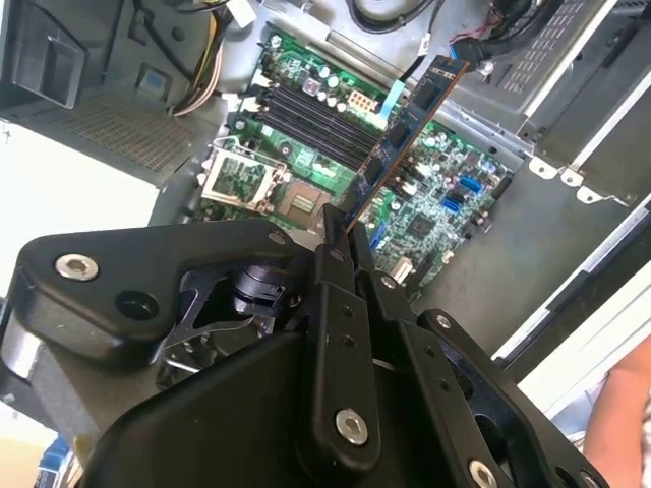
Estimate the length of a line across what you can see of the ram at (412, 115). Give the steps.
Physical span ≈ 6.5 cm
Edges: (343, 210), (453, 60)
Span in pixels = √((453 − 343)² + (210 − 60)²) = 186 px
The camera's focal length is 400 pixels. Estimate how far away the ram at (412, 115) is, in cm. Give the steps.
Depth = focal length × physical span / span in pixels = 400 × 6.5 / 186 = 14.0 cm
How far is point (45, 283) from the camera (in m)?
0.063
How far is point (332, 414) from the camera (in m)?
0.064
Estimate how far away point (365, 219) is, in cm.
38.3
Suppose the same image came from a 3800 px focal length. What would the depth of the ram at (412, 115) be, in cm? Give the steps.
Depth = focal length × physical span / span in pixels = 3800 × 6.5 / 186 = 132.8 cm
